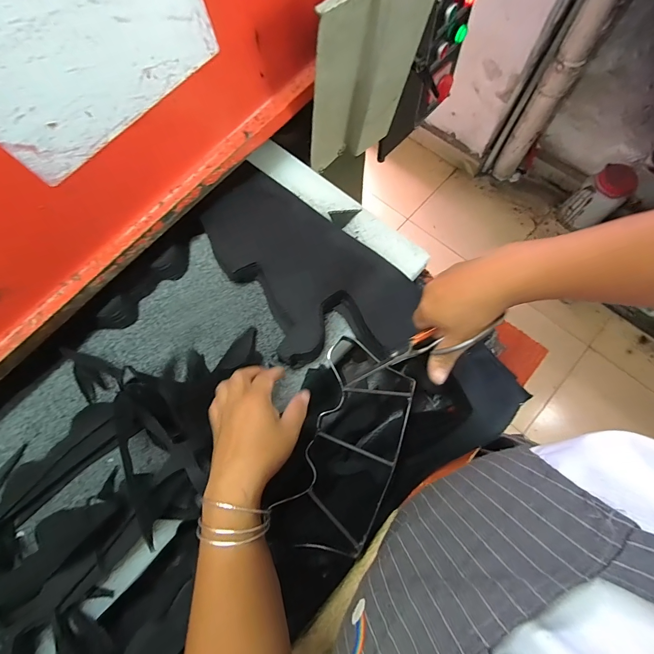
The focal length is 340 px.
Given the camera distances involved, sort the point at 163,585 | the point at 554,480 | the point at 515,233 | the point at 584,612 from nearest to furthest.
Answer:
the point at 584,612 → the point at 554,480 → the point at 163,585 → the point at 515,233

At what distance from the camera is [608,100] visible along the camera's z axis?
1.34 m

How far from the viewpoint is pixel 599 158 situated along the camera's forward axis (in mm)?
1532

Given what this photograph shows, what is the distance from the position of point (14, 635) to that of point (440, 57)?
3.529 feet

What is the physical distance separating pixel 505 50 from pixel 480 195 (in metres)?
0.65

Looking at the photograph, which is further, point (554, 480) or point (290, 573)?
point (290, 573)

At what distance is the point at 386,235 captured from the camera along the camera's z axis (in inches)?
20.99

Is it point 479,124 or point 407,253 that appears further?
point 479,124

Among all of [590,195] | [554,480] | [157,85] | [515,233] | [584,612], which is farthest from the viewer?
[515,233]

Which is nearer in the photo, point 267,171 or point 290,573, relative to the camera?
point 290,573

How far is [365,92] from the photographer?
0.54 m

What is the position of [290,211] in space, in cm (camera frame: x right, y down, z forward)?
(-5.6, -17.5, 51.4)

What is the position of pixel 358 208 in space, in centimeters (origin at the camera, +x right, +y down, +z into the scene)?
(5.2, -19.2, 55.2)

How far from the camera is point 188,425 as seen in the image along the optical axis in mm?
391

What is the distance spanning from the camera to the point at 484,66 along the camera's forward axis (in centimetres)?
136.0

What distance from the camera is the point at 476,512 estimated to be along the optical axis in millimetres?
234

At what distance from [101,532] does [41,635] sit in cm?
12.4

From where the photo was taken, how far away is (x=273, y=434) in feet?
1.11

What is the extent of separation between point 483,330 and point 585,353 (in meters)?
1.52

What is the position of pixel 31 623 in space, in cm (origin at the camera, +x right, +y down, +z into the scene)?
(-33.0, 33.1, 37.9)

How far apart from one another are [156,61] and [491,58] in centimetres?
146.8

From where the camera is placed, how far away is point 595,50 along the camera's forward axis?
1242mm

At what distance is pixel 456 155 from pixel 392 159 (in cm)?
32.8
